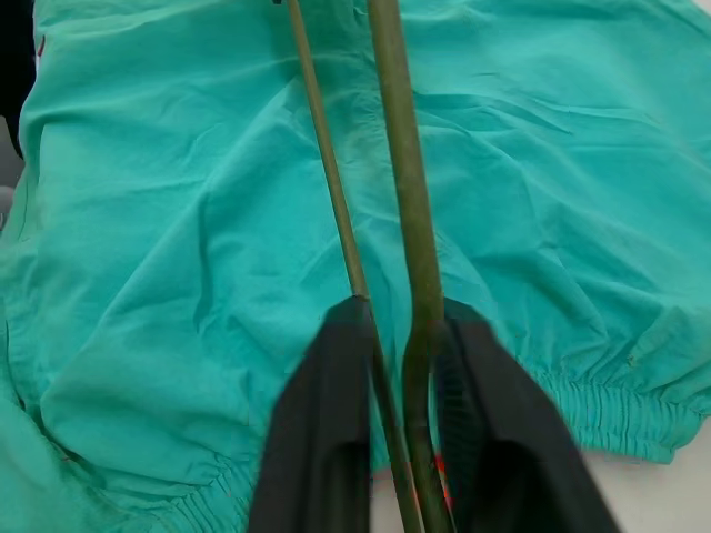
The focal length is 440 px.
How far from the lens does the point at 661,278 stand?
0.636 ft

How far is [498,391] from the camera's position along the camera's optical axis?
6.6cm

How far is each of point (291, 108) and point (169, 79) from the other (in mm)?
70

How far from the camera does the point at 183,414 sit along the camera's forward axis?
15.4 centimetres

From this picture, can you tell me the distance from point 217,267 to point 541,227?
0.463ft

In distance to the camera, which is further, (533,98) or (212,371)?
(533,98)

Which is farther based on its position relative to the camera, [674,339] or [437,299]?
[674,339]

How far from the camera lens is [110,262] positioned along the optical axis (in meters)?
0.185

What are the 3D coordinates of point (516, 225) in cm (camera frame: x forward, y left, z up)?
(19.6, -7.3, 1.9)

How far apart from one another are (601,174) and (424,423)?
19.5 cm

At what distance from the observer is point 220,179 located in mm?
194

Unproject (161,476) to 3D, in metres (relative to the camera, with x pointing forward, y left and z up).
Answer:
(0.151, 0.066, -0.073)

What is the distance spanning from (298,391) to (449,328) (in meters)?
0.029

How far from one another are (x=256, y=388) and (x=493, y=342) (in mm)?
112

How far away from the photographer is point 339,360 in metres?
0.072

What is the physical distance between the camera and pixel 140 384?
155 mm

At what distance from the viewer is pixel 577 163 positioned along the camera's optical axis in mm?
229

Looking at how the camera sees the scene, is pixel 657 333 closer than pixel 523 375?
No

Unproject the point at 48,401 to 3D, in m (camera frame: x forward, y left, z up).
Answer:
(0.158, 0.111, -0.049)

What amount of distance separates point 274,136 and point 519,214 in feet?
0.397

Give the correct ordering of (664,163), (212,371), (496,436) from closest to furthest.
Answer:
(496,436) → (212,371) → (664,163)

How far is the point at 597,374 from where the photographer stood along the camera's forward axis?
0.181 metres

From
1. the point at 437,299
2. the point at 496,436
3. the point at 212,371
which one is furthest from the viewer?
the point at 212,371
